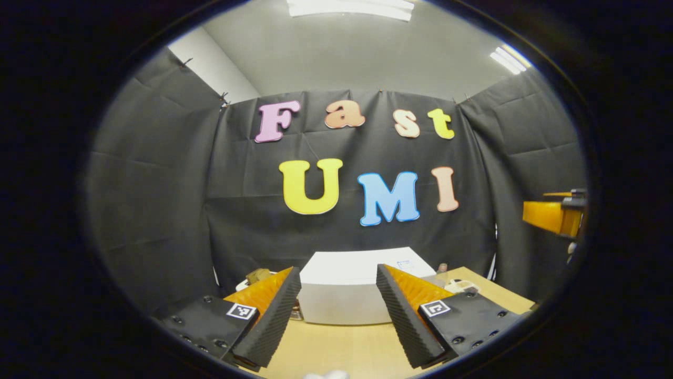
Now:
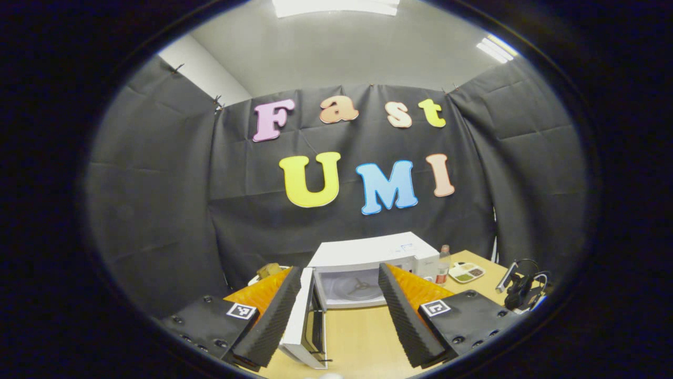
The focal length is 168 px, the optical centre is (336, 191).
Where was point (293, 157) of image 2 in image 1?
[294, 161]
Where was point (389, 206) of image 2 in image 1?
[389, 219]
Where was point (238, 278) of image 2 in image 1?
[230, 279]
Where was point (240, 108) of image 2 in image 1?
[245, 106]
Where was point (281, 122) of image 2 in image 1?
[284, 124]
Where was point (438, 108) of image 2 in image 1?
[448, 119]
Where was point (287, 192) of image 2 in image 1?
[285, 197]
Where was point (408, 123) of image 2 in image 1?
[415, 133]
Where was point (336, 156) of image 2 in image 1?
[338, 163]
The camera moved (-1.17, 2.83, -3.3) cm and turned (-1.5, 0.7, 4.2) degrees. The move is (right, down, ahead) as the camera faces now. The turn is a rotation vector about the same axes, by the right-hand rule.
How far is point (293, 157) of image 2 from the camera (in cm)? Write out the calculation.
In image 1: (294, 161)
Lens distortion: too large to triangulate
Depth: about 96.7 cm
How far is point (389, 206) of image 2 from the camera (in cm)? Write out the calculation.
In image 1: (389, 219)
Lens distortion: small
With the camera's turn undone = (389, 219) rotated by (1.5, -0.7, -4.2) degrees = (388, 211)
Shift in y = 211 - 206 = 5 px, too small to triangulate
Depth: about 96.3 cm
